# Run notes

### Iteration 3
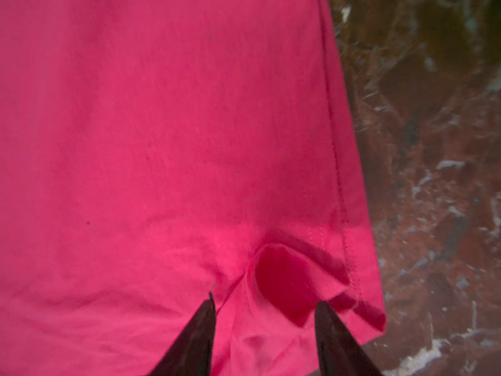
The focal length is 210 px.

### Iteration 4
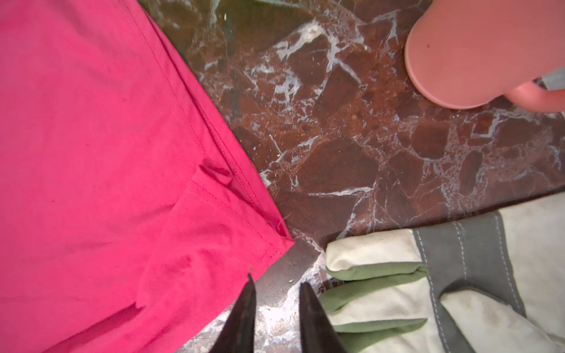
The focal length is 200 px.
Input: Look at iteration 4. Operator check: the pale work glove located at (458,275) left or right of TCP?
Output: right
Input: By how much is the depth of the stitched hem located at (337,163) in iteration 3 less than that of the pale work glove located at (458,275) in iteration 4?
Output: 0.038 m
